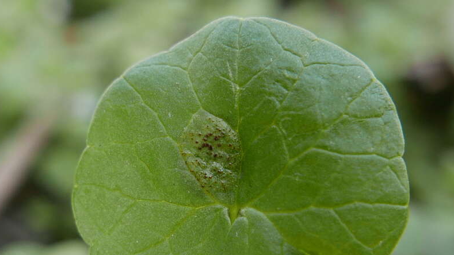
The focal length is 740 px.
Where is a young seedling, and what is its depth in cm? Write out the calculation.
Location: (244, 173)
Edge pixels: (74, 185), (404, 162)
Span in the image = √((404 - 74)² + (185 - 162)²) = 331 px
Real span ≈ 3.0 cm
Distance from the camera = focal length × real span / span in the image = 740 × 3.0 / 331 = 6.7 cm
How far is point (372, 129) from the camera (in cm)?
6.3
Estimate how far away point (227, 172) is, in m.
0.067
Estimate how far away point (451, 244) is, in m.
0.101
